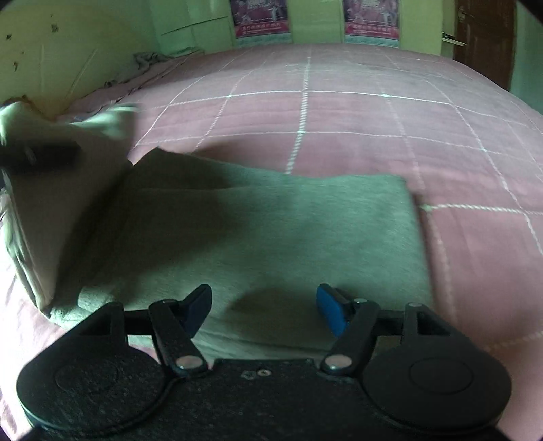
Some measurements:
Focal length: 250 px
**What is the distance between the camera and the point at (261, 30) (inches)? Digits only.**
52.0

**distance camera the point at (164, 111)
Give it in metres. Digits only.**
0.483

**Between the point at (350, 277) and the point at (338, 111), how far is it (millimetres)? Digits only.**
310

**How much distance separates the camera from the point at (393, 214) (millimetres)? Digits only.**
191

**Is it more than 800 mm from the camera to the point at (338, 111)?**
No

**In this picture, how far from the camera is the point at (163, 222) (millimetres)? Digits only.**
212

